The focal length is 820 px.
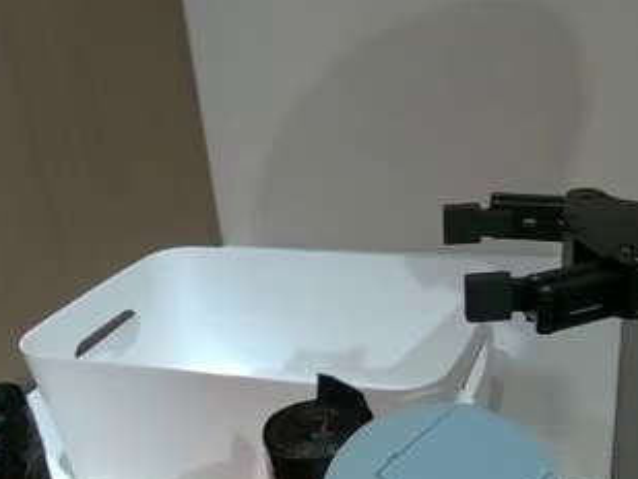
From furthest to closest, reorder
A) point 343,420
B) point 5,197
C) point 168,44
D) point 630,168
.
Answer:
point 168,44 → point 630,168 → point 5,197 → point 343,420

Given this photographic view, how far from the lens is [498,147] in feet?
2.911

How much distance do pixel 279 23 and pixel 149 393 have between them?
532mm

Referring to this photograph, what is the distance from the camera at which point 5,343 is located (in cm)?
71.3

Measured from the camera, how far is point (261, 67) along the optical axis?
94.8cm

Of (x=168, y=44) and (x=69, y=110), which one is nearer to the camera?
(x=69, y=110)

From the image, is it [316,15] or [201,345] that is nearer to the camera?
[201,345]

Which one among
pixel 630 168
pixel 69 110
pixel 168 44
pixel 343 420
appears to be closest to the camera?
pixel 343 420

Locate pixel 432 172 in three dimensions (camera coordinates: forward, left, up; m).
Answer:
(0.924, -0.130, 0.076)

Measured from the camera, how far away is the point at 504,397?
2.130 feet

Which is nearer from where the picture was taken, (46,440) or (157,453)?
(157,453)

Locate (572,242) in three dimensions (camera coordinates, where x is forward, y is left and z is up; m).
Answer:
(0.327, -0.105, -0.001)

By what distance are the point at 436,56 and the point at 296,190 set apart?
0.236m

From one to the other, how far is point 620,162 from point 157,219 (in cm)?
50.6

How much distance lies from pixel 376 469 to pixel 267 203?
2.772 feet

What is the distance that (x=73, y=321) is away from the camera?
60.5 centimetres

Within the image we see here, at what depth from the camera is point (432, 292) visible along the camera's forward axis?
0.641 m

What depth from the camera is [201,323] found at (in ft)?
2.349

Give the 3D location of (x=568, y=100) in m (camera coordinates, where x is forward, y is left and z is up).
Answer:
(0.844, -0.265, 0.148)

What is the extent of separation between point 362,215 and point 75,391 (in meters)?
0.497

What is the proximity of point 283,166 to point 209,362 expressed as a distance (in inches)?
13.07

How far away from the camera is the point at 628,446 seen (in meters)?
0.981

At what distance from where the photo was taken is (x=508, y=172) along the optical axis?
35.21 inches
